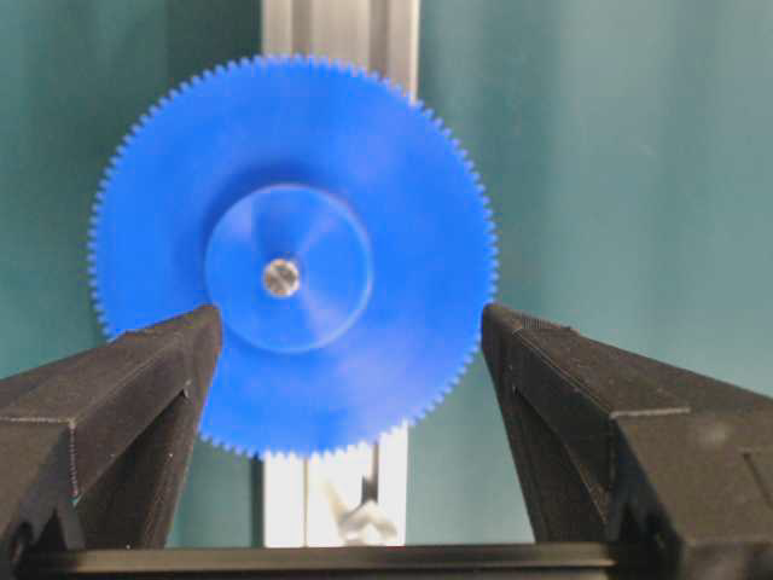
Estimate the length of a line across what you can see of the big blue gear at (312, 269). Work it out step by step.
Real span ~ 15.9 cm
Opposite edges: (154, 106), (440, 400)
Span in pixels = sqrt((440 - 154)**2 + (400 - 106)**2) = 410 px
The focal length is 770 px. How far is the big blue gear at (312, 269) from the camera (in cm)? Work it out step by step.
Distance from the camera = focal length * real span / span in pixels = 770 * 15.9 / 410 = 29.9 cm
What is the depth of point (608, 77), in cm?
34.2
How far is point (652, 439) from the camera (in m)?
0.092
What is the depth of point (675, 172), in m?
0.348
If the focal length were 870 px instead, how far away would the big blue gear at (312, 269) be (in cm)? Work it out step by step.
Distance from the camera = focal length * real span / span in pixels = 870 * 15.9 / 410 = 33.7 cm
